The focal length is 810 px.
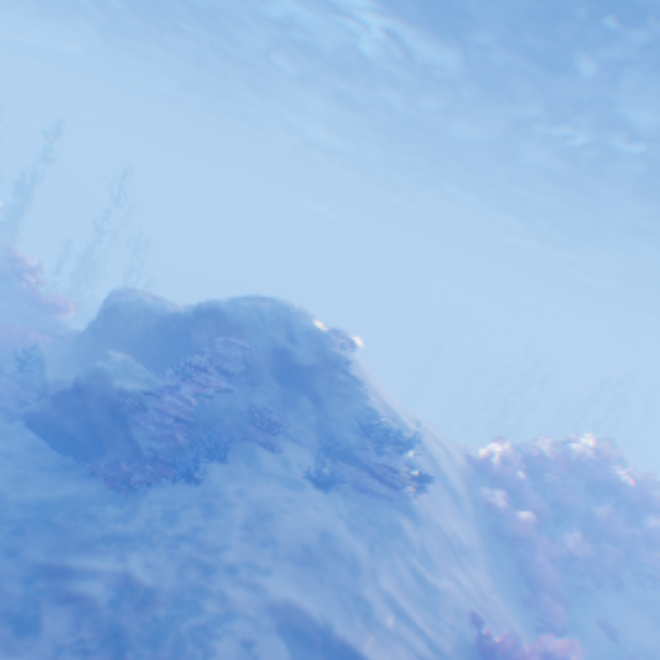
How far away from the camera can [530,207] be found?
39.7 metres

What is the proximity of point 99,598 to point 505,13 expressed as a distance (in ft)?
54.3

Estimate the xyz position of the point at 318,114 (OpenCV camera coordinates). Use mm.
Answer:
(-870, -9206, 36858)

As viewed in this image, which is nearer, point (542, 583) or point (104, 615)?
point (104, 615)

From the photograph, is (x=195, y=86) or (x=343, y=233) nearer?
(x=195, y=86)

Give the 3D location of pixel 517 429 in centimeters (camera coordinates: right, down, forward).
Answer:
(1024, 602, 4987)

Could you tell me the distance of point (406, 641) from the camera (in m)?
11.8

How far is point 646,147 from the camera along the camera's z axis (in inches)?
1037

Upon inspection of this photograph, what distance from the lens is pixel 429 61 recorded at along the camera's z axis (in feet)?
83.7

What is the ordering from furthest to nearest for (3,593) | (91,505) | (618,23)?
(618,23) → (91,505) → (3,593)

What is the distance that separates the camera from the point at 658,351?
75.9m

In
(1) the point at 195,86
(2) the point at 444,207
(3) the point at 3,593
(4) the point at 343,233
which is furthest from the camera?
(4) the point at 343,233

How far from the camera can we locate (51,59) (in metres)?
47.7

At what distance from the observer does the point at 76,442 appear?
44.2ft

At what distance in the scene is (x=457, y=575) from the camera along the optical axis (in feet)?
47.4

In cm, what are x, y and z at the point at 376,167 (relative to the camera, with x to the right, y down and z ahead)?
(189, -806, 4358)

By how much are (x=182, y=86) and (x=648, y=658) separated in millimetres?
33858

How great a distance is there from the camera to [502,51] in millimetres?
22910

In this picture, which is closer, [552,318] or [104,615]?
[104,615]

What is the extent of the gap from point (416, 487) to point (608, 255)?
3301 cm

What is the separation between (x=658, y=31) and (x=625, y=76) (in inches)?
111

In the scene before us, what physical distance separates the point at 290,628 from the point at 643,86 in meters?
16.9

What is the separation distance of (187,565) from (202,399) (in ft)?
11.6
